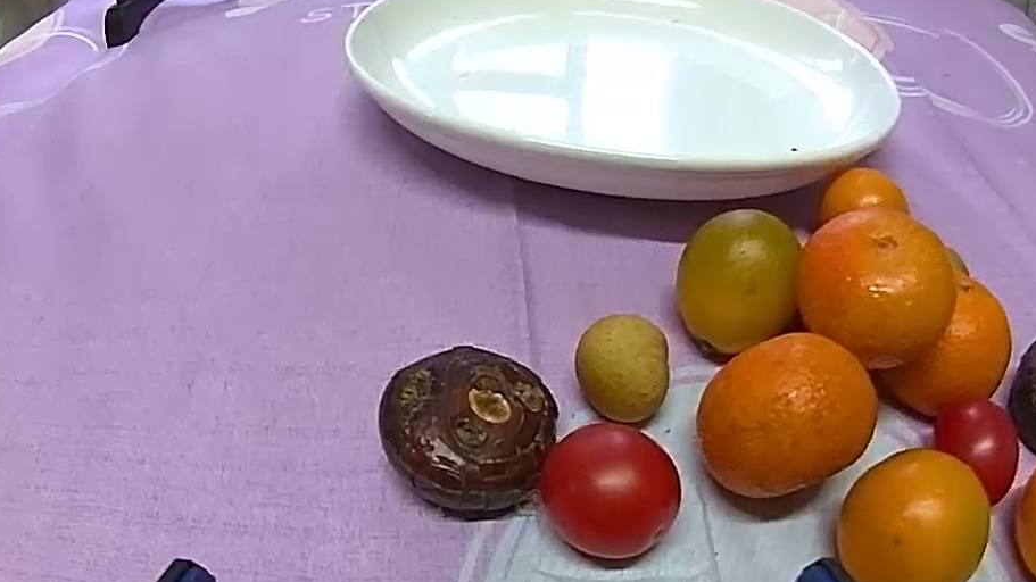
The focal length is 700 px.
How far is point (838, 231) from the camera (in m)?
0.162
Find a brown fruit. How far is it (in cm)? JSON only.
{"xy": [470, 427], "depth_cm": 16.1}
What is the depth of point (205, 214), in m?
0.249
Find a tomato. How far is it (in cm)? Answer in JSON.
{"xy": [612, 490], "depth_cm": 14.7}
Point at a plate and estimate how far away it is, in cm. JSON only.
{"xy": [743, 172], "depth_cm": 21.1}
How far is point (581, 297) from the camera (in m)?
0.218
